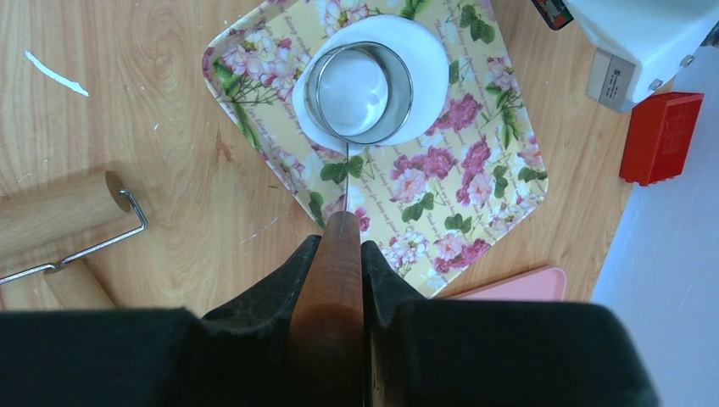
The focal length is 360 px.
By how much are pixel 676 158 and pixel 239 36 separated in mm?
496

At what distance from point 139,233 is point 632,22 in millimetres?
317

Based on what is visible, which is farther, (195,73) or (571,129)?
(571,129)

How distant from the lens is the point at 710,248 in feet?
1.362

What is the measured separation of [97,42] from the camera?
8.35 inches

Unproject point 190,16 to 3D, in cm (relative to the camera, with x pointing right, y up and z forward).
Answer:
(-10.3, 11.6, 22.5)

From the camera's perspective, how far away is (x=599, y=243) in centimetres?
48.0

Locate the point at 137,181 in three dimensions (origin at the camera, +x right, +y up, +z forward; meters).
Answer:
(-0.148, 0.013, 0.244)

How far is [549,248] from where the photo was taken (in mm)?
441

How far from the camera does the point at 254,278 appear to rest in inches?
11.88

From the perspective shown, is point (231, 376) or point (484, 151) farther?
point (484, 151)

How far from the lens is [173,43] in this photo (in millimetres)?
227

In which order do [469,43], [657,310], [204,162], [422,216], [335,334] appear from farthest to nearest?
[657,310], [422,216], [469,43], [204,162], [335,334]

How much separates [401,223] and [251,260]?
136mm

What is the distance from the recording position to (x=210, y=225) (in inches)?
10.76

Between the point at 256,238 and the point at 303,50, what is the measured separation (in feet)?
0.482

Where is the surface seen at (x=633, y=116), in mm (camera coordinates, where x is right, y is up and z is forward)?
(321, 98, 416)

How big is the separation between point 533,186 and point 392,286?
0.342 m

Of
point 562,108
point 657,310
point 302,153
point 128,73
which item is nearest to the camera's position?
point 128,73

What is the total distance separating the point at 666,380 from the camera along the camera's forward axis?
45.2 centimetres

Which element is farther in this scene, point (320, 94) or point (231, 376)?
point (320, 94)

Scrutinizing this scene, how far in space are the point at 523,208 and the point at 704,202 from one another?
23.0 centimetres

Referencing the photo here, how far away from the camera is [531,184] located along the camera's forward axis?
38.6 cm
